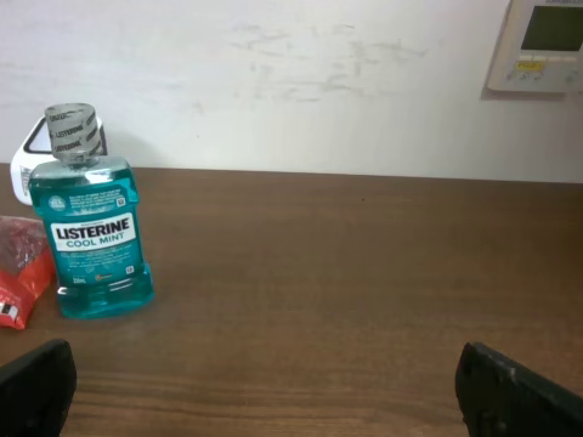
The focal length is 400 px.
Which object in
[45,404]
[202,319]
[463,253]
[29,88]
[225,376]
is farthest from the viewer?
[29,88]

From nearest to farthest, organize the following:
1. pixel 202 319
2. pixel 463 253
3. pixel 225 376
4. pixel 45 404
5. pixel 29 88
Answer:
pixel 45 404 < pixel 225 376 < pixel 202 319 < pixel 463 253 < pixel 29 88

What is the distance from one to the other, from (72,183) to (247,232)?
230mm

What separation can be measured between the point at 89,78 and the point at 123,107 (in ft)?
0.195

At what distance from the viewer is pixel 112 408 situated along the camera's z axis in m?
0.257

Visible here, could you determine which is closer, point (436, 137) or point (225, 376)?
point (225, 376)

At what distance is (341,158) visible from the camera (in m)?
0.633

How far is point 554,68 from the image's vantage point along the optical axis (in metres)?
0.576

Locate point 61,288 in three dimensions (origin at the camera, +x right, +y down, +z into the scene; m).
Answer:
(-0.188, 0.057, 0.309)

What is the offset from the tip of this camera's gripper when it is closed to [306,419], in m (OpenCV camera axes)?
(0.017, 0.100, 0.171)

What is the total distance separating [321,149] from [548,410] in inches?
22.52

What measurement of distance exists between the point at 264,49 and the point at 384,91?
18.4 cm

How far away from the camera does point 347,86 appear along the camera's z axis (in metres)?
0.576

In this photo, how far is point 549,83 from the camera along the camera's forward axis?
587 mm

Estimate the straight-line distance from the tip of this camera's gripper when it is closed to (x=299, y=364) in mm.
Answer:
224

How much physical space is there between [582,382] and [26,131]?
731 millimetres

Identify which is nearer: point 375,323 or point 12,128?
point 375,323

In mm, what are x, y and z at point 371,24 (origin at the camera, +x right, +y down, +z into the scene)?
(106, -260, 535)

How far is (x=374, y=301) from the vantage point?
37.7 cm

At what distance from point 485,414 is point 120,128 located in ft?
2.001

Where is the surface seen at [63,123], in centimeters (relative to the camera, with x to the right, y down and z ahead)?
(-15.4, -6.5, 25.5)

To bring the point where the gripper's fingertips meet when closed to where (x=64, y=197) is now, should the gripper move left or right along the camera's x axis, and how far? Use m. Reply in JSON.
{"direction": "left", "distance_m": 0.153}

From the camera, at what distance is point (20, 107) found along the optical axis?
21.97 inches

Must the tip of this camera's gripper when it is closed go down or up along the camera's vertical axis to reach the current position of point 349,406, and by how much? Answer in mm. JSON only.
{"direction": "down", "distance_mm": 96}

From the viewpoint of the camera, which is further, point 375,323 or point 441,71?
point 441,71

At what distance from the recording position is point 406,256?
44.8 cm

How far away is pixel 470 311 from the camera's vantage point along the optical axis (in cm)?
37.7
